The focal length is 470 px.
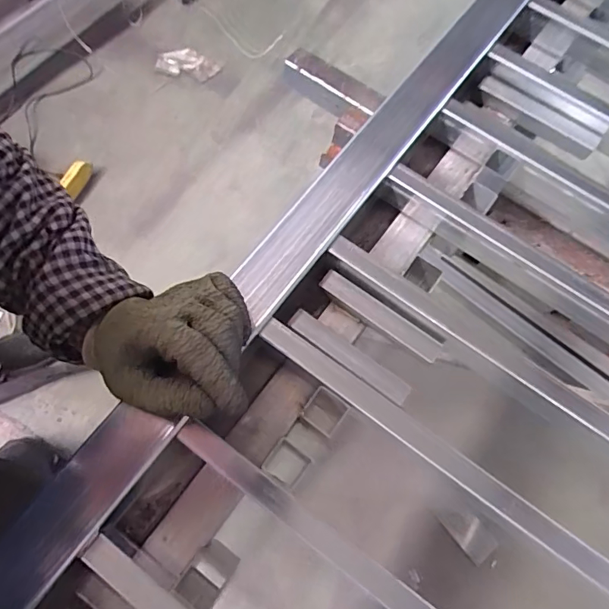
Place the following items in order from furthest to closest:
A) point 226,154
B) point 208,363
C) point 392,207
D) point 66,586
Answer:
point 226,154 > point 392,207 > point 66,586 > point 208,363

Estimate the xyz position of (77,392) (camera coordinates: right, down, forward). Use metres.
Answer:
(-0.600, 0.234, 1.243)

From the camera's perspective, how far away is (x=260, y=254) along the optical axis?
0.406 metres

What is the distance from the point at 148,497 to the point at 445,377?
83.1cm

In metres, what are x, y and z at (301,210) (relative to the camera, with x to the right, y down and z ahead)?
(-0.002, -0.084, 0.423)

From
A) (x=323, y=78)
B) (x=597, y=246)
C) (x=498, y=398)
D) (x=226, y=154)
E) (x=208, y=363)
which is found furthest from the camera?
(x=226, y=154)

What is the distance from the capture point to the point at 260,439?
0.400 metres

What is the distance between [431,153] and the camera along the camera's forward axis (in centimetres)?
51.6

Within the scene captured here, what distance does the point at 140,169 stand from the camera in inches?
67.07

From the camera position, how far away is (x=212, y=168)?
1674 mm

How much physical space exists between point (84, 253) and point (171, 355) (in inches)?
5.49

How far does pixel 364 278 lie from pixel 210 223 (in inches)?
54.02

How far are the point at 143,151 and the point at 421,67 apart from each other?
1420 mm

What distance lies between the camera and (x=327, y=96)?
2.133 feet

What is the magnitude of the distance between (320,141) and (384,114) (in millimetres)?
1110

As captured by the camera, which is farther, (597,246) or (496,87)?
(597,246)

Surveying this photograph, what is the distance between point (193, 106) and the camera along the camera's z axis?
5.434 feet

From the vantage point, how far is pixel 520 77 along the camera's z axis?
508 millimetres

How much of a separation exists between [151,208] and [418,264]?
147.5 centimetres

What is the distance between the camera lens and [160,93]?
164.2 centimetres

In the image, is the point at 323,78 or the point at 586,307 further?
the point at 323,78

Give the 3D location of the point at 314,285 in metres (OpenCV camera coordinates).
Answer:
(0.010, -0.018, 0.436)

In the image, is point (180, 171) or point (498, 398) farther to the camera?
point (180, 171)
